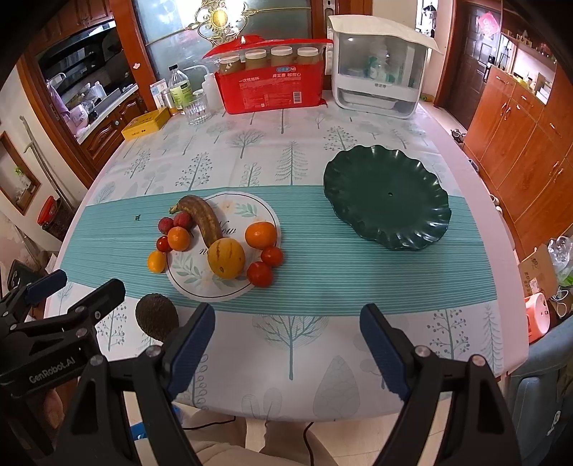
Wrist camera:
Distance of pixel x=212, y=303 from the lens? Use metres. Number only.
0.291
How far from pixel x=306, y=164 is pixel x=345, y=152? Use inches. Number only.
3.2
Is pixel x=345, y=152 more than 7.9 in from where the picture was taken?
yep
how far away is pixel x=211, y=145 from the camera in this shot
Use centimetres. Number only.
47.9
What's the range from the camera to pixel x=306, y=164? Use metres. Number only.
0.414
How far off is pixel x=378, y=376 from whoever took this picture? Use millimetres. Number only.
226
